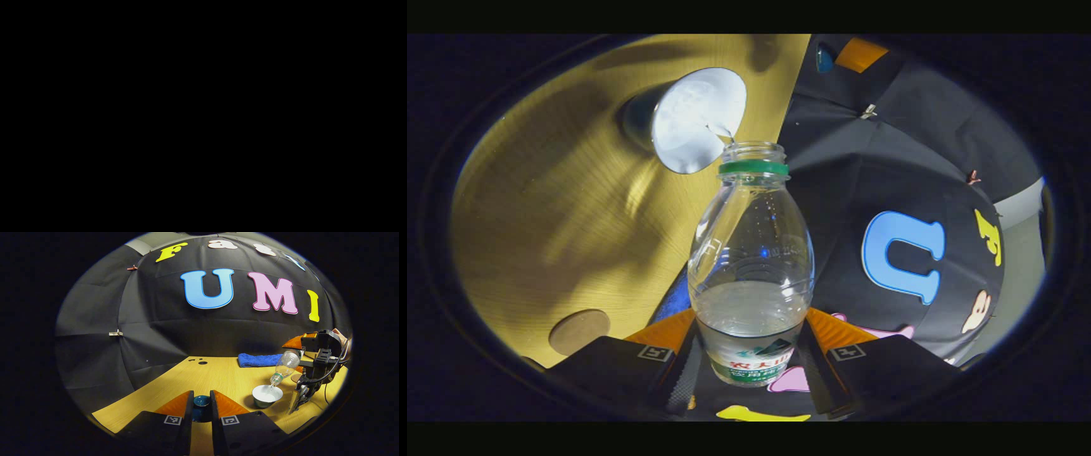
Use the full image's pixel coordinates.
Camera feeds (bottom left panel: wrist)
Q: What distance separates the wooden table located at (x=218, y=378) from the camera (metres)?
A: 0.371 metres
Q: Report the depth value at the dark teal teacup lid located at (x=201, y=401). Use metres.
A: 0.113 metres
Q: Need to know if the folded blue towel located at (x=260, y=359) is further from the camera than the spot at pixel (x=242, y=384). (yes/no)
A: Yes
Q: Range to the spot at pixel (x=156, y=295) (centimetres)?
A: 54.8 centimetres
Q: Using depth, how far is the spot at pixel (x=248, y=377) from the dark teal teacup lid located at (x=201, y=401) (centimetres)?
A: 30.4 centimetres
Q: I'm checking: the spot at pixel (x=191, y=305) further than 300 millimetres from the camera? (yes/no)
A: Yes
